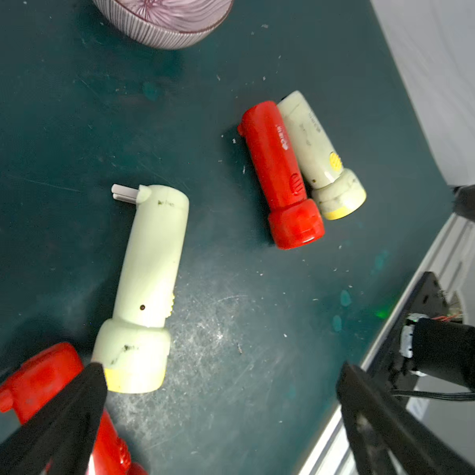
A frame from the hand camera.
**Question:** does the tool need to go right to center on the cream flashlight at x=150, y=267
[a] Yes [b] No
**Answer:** b

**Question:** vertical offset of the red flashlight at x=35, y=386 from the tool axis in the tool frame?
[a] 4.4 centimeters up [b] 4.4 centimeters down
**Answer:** b

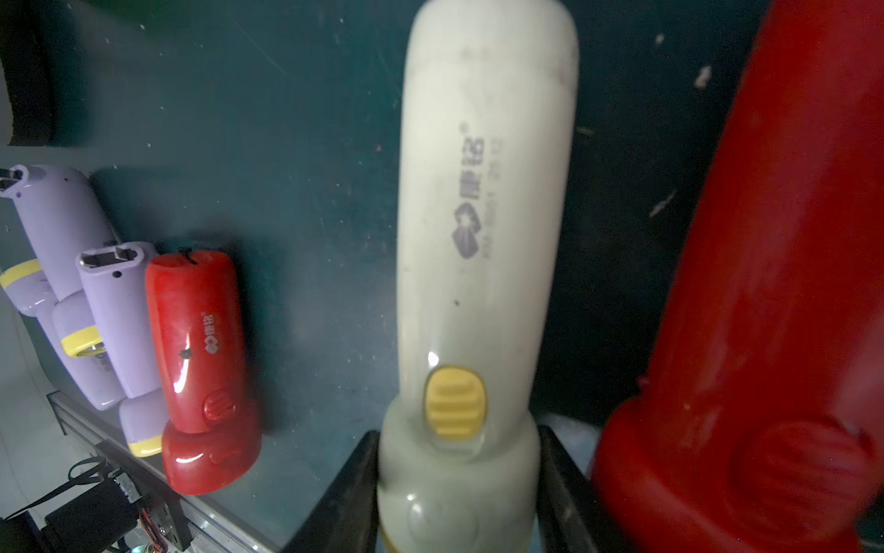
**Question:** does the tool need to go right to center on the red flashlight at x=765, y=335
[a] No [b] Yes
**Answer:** b

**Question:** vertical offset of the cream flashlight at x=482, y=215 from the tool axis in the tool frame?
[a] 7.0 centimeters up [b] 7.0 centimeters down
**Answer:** a

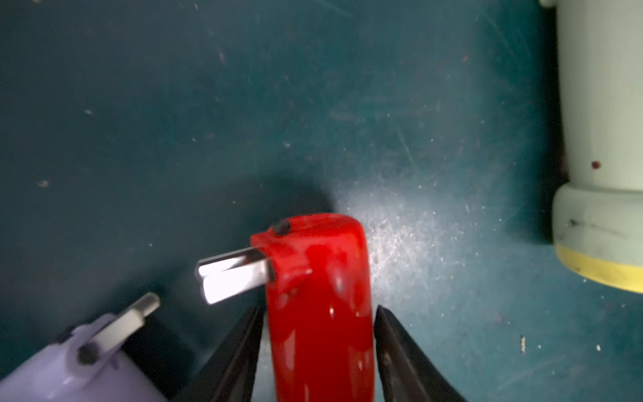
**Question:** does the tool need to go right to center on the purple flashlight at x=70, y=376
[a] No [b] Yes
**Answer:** a

